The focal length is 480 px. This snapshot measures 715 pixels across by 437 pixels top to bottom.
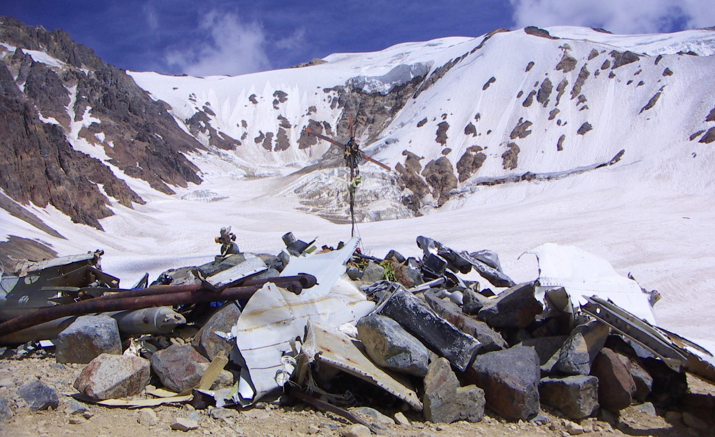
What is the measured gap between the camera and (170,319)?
5.45m

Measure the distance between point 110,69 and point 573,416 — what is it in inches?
2905

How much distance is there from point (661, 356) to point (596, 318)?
2.17 ft

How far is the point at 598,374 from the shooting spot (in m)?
4.93

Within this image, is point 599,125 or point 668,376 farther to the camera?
point 599,125

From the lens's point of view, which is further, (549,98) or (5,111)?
(549,98)

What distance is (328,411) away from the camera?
4281 millimetres

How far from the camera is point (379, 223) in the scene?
1122 inches

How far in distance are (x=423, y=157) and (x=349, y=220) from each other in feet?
36.1

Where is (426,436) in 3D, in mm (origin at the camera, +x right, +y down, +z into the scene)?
(566, 1787, 3965)

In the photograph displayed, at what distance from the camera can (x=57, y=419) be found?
12.6 feet

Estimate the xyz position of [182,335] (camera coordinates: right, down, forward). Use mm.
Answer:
(-2066, 1382, 5727)

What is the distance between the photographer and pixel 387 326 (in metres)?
4.65

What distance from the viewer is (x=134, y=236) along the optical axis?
88.5 feet

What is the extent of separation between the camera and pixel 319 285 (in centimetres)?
577

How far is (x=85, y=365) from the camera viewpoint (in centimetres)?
508

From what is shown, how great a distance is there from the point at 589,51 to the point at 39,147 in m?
44.4

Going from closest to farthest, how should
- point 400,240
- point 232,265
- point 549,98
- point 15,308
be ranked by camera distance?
point 15,308 < point 232,265 < point 400,240 < point 549,98

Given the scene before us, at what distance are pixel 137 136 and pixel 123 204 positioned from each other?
20.0 meters

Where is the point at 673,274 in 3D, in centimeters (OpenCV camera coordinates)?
(860, 153, 1317)

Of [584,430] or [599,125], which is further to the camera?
[599,125]

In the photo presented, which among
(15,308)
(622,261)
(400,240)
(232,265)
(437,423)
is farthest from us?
(400,240)

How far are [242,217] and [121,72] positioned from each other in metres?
50.1
